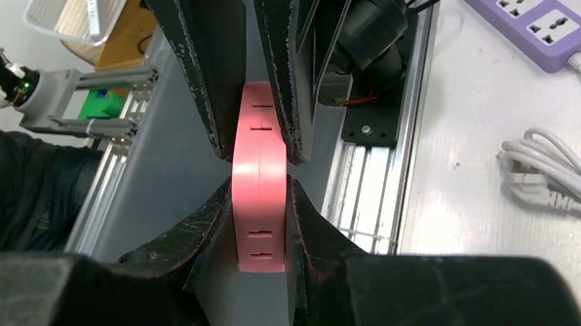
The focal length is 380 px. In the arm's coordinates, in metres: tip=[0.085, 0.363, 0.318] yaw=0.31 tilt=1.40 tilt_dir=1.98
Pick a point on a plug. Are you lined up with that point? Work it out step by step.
Plug: pixel (261, 187)
Spot straight below the gripper: (263, 184)
Gap right in the image ≈ 0.016 m
Gap up in the image ≈ -0.012 m
Image right, in the arm's axes = (cos(yaw), sin(yaw)) = (cos(0.31), sin(0.31)) = (0.952, 0.305)
Image up, in the arm's axes = (-sin(yaw), cos(yaw)) = (-0.305, 0.952)
Move = gap right × image right + gap up × image up = 0.016 × (0.952, 0.305) + (-0.012) × (-0.305, 0.952) = (0.019, -0.007) m
New position = tip + move = (0.085, 0.363) + (0.019, -0.007) = (0.104, 0.356) m
Length of the move = √(0.019² + (-0.007)²) = 0.02025 m
Lined up (within 0.02 m)? 0.02025 ≥ 0.02, so no
